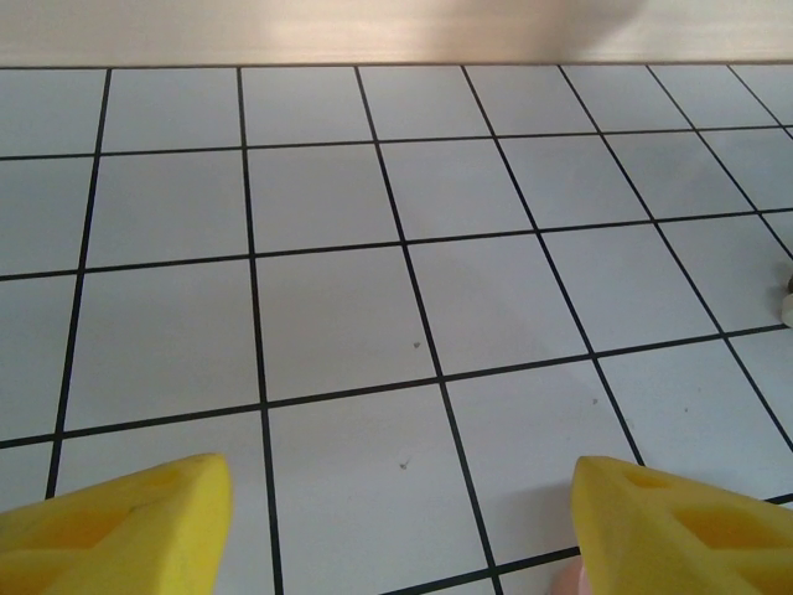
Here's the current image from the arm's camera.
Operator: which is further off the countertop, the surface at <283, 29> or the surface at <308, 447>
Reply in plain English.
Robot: Of the surface at <283, 29> and the surface at <308, 447>, the surface at <283, 29> is higher.
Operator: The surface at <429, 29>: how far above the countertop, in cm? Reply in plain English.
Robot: Measured up from the countertop, the surface at <429, 29> is at 3.0cm.
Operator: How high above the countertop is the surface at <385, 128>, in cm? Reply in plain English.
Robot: Relative to the countertop, the height of the surface at <385, 128> is 0.0cm.
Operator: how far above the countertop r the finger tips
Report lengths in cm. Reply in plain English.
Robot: To bring its tips level with the countertop, the hand must descend 16.3cm.
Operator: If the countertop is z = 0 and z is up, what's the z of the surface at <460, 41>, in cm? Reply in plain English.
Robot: Measured up from the countertop, the surface at <460, 41> is at 1.9cm.
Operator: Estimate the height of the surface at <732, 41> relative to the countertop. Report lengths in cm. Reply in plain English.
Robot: The surface at <732, 41> is 1.9cm above the countertop.
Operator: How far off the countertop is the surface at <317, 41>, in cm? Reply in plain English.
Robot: The surface at <317, 41> is 2.0cm above the countertop.
